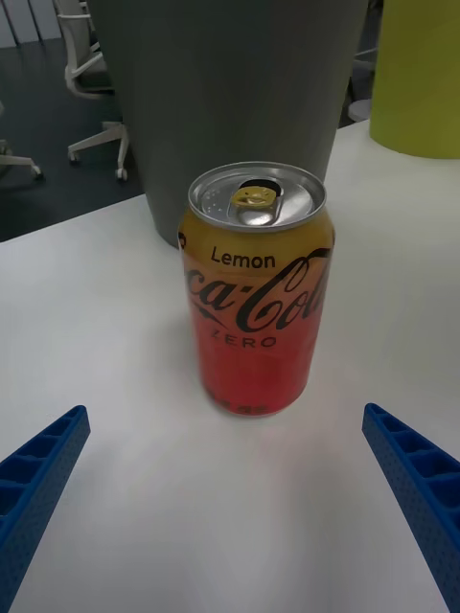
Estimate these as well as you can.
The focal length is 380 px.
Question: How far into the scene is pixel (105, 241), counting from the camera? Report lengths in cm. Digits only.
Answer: 34.6

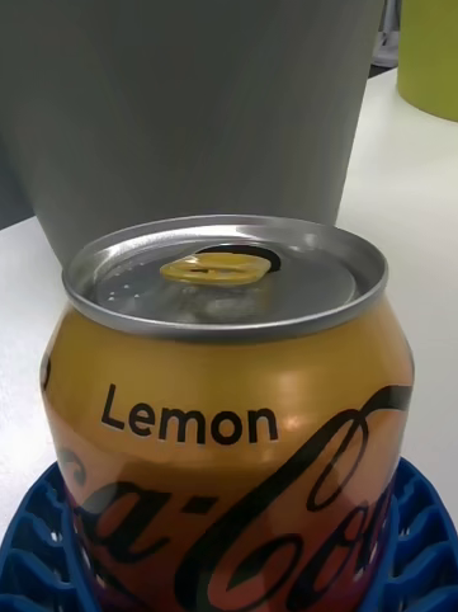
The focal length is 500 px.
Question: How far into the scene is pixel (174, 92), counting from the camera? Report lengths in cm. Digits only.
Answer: 15.6

